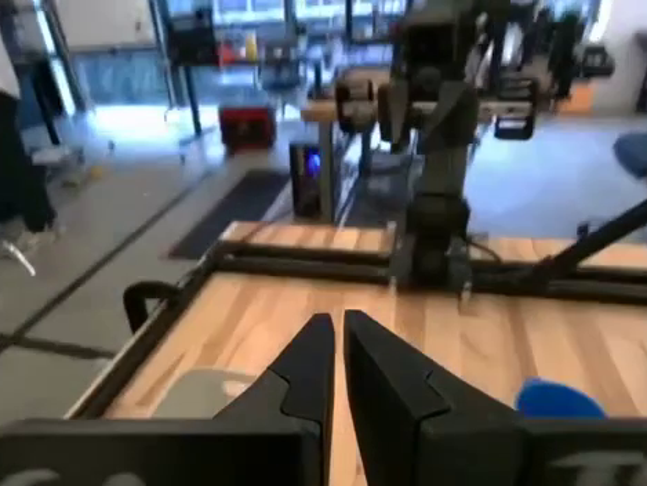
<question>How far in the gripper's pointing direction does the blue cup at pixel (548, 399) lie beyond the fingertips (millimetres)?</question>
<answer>roughly 277 mm</answer>
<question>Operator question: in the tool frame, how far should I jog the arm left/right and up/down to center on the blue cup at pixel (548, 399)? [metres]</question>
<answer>right: 0.247 m, down: 0.238 m</answer>
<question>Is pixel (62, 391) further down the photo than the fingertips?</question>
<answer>yes</answer>
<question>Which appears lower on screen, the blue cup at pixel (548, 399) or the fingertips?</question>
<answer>the blue cup at pixel (548, 399)</answer>
